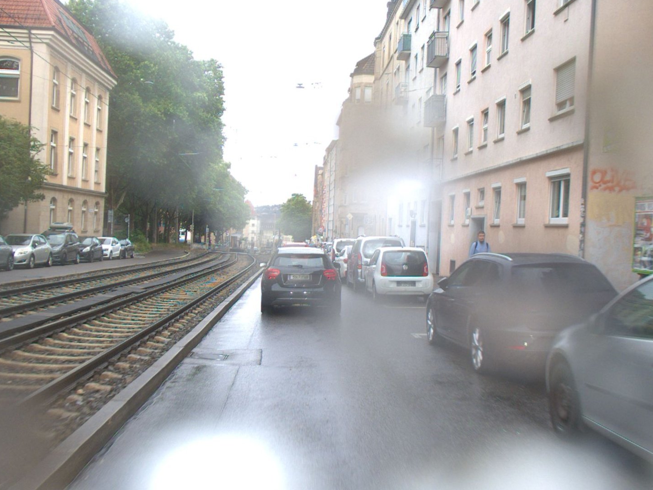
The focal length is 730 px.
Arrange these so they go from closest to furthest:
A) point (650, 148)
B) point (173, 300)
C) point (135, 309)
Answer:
point (650, 148) < point (135, 309) < point (173, 300)

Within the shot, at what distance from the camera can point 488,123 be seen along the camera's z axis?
2646cm

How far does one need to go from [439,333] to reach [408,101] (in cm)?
3502

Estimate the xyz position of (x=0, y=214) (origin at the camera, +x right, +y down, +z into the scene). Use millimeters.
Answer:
(-17624, -1550, 39382)

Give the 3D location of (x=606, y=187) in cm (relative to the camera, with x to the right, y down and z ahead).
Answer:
(641, -127, 1686)

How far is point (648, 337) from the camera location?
4945 millimetres

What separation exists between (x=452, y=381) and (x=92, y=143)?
54.5 metres

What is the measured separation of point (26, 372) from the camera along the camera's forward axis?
8.58 metres

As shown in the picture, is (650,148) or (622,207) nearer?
(650,148)

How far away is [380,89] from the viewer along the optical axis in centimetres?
6158

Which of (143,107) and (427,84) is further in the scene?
(143,107)

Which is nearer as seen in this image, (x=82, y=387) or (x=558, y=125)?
(x=82, y=387)

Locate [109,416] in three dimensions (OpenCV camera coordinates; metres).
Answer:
(-1.75, 1.32, 5.90)

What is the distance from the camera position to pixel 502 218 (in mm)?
24298

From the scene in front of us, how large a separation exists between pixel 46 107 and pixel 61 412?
44.5 m

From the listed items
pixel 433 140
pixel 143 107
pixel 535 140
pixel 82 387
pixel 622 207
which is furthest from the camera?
pixel 143 107

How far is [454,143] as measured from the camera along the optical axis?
106 feet

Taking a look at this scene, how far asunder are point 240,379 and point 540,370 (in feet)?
11.2

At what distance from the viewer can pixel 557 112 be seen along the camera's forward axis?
65.6 feet

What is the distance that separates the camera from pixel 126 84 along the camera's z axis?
2596 inches

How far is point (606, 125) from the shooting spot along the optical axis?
45.6 ft

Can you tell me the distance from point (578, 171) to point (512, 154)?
18.3 ft

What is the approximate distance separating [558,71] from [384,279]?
7167mm
